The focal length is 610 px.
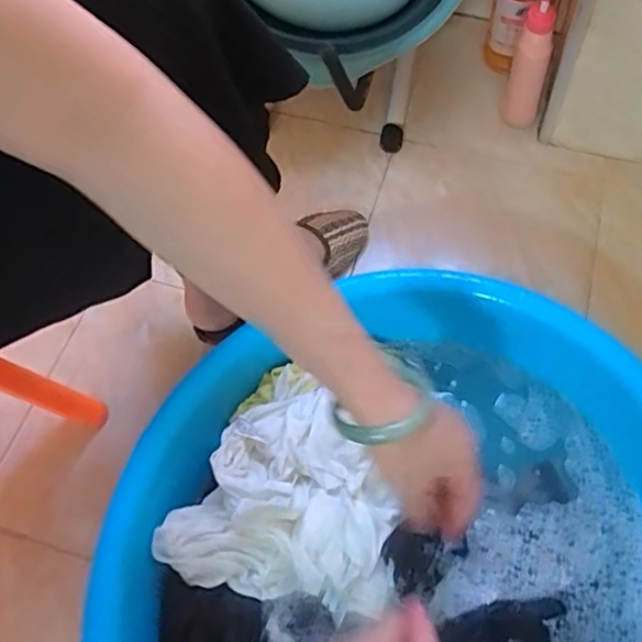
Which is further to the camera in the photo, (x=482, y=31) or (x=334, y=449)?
(x=482, y=31)

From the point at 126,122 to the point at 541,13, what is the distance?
60.5 centimetres

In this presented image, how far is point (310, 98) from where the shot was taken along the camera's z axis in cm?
86.7

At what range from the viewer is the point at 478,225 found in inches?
31.09

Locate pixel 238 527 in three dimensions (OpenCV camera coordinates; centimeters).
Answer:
(-6.4, 16.8, 56.8)

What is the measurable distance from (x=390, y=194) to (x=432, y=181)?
0.060 metres

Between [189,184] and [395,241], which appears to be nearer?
[189,184]

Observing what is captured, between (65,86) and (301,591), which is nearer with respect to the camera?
(65,86)

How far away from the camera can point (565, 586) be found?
1.808 feet

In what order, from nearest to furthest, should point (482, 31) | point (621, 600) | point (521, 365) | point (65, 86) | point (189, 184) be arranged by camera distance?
point (65, 86) < point (189, 184) < point (621, 600) < point (521, 365) < point (482, 31)

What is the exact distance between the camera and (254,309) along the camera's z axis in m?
0.360

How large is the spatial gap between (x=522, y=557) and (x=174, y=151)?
0.474m

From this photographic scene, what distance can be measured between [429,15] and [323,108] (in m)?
0.223

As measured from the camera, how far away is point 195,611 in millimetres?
555

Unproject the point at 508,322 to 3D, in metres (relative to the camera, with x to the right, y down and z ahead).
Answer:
(0.184, -0.001, 0.580)

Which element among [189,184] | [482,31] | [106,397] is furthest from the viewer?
[482,31]

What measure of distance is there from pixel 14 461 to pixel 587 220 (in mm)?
736

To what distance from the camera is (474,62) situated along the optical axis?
88.4 centimetres

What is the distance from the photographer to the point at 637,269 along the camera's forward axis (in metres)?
0.730

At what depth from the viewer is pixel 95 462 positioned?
2.381 feet

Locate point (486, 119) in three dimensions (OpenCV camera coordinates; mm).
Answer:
(246, -301, 851)

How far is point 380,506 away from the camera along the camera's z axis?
585mm

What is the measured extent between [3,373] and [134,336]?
161mm
